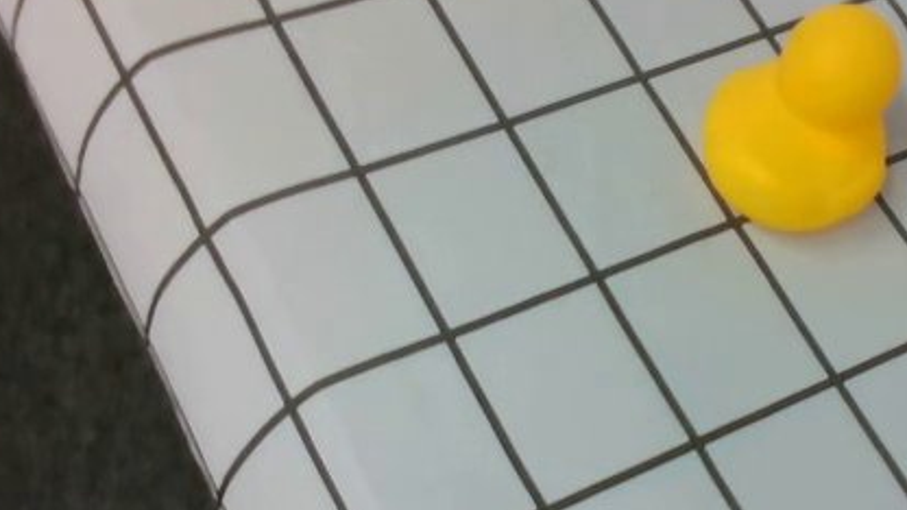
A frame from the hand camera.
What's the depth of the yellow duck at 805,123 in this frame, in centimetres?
It's 38.1 centimetres away.

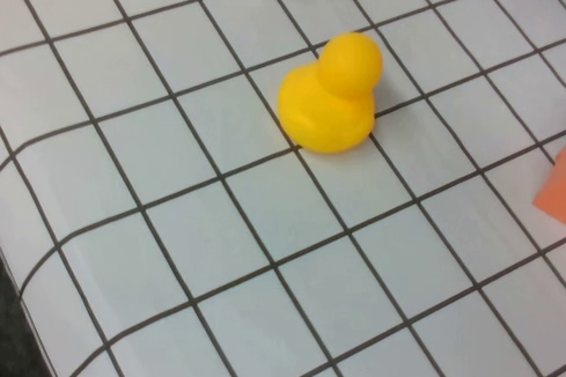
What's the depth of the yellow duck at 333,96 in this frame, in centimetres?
It's 38.0 centimetres away.

